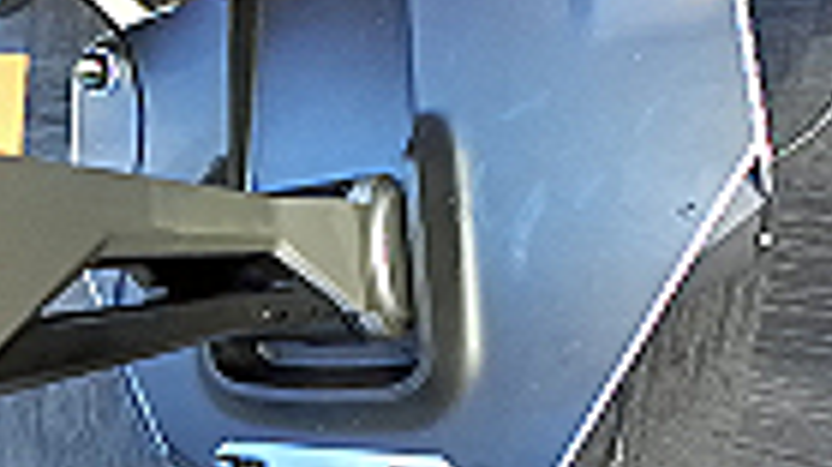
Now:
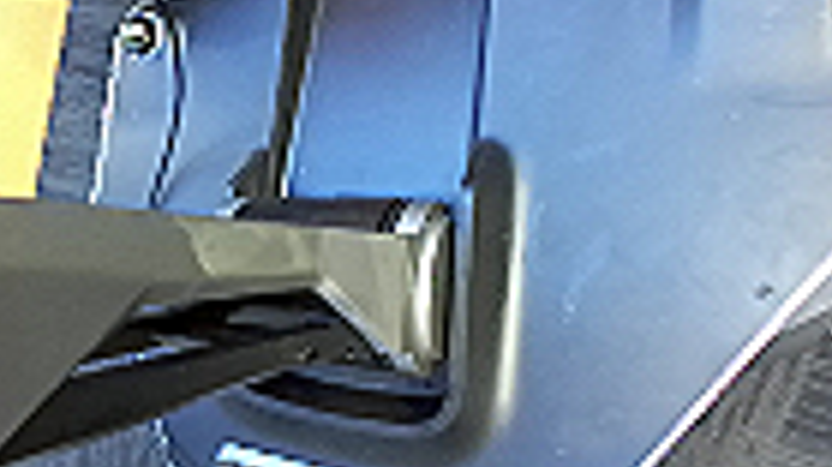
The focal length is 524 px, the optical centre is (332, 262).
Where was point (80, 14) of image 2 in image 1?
[39, 69]
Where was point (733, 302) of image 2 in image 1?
[661, 224]
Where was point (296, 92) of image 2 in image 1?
[248, 102]
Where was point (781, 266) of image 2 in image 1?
[697, 183]
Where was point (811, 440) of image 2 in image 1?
[780, 362]
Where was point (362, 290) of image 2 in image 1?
[318, 250]
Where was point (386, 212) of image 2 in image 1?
[337, 191]
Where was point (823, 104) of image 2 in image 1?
[708, 36]
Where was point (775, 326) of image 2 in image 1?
[701, 238]
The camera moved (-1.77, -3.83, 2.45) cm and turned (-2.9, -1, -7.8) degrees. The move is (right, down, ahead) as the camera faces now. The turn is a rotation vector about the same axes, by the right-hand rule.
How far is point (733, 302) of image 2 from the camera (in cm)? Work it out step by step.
Same point in image 1: (661, 224)
Lens distortion: small
Without the rotation = (661, 224) rotated by (2.9, 1, 7.8) degrees = (679, 243)
Disparity in y = 243 - 302 = -59 px
Pixels from centre = 243 - 262 = -19 px
Depth = (focal length · move down - pixels from centre · move ahead) / disparity = (524 · (-3.83) - (-19) · 2.45) / (-59) = (-2006.92 - (-46.55)) / (-59) = -1960.37 / (-59) = 33.2 cm
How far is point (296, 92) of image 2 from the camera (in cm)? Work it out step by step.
Same point in image 1: (248, 102)
Lens distortion: small
Without the rotation = (248, 102) rotated by (2.9, 1, 7.8) degrees = (281, 63)
Disparity in y = 63 - 92 = -29 px
Pixels from centre = 63 - 262 = -199 px
Depth = (focal length · move down - pixels from centre · move ahead) / disparity = (524 · (-3.83) - (-199) · 2.45) / (-29) = (-2006.92 - (-487.55)) / (-29) = -1519.37 / (-29) = 52.4 cm
